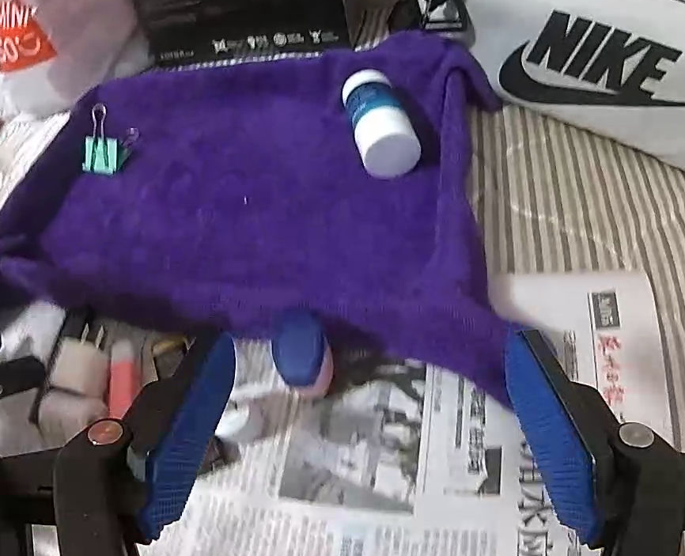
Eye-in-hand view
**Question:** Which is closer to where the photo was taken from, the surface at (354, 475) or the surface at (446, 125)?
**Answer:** the surface at (354, 475)

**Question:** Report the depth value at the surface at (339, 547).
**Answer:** about 187 mm

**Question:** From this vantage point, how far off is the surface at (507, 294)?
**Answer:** about 238 mm

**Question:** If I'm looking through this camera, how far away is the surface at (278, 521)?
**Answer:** about 198 mm

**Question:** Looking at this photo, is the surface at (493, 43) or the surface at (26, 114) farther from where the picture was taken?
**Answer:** the surface at (26, 114)

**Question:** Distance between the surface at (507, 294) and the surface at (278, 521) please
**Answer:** about 156 mm

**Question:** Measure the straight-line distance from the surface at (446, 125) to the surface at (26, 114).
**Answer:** about 466 mm

